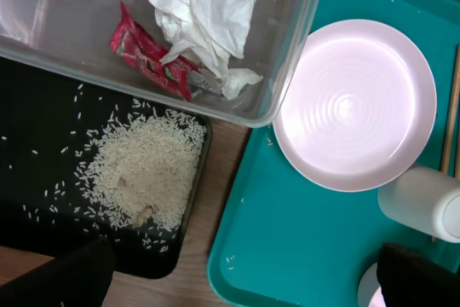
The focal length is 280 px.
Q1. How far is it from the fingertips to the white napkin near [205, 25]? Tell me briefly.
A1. Around 218mm to the white napkin.

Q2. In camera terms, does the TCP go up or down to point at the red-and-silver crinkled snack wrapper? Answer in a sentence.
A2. Head up to aim at the red-and-silver crinkled snack wrapper.

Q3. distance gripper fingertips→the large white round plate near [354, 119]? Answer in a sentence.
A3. It measures 269mm.

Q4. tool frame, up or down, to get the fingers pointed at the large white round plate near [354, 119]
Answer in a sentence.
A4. For pointing at the large white round plate near [354, 119], the required vertical shift in the gripper's frame is down.

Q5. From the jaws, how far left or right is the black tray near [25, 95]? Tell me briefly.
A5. About 237mm left.

